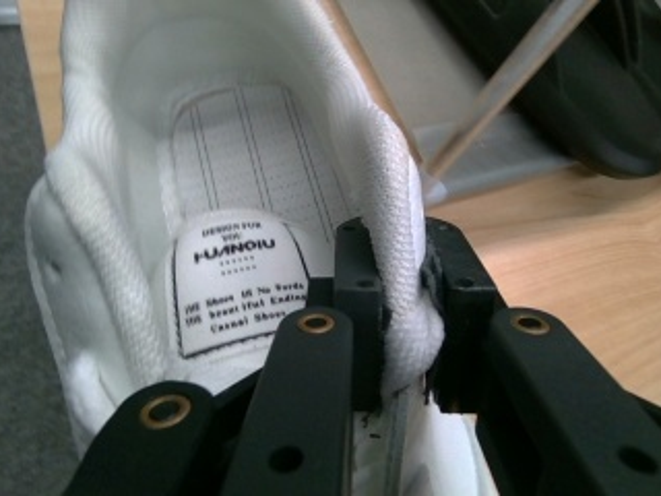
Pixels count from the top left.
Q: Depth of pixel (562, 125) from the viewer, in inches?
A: That's 10.2 in.
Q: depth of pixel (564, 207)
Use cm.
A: About 27.1 cm from the camera.
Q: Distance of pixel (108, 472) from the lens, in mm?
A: 50 mm from the camera.
